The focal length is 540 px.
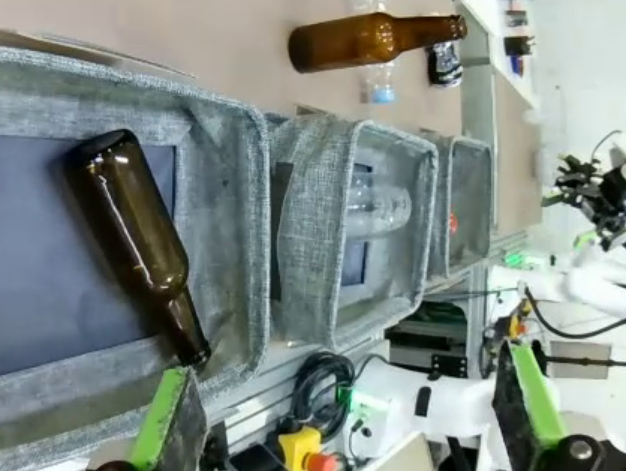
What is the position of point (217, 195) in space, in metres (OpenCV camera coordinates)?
(-0.081, -0.034, 0.457)

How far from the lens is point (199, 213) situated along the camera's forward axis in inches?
17.85

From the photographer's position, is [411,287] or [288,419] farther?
[288,419]

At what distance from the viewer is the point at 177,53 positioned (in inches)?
17.22

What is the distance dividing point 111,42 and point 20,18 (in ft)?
0.267

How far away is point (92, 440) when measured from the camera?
29.7 centimetres

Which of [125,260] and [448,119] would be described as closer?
[125,260]

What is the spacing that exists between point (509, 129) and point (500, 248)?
0.469 meters

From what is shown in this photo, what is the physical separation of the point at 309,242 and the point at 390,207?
0.697ft

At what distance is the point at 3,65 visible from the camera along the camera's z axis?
0.234 meters

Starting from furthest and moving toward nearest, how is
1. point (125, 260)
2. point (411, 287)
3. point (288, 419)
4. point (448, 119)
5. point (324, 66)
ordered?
point (448, 119) > point (288, 419) > point (411, 287) > point (324, 66) > point (125, 260)

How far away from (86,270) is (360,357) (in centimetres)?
76.0

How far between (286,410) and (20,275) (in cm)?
61.3

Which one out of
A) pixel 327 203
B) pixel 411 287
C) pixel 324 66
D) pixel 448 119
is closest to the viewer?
pixel 327 203

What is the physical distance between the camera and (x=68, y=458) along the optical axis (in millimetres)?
275

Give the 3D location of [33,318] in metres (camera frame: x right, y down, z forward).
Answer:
(-0.188, 0.058, 0.332)

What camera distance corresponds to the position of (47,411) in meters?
0.334

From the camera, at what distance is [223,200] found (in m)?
0.456

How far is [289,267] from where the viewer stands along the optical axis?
0.493 meters

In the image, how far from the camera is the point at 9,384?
313mm

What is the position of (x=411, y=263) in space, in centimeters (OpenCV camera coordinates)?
(13.5, 3.8, 73.9)

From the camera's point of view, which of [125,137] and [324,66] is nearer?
[125,137]

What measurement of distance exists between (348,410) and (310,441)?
0.158 meters
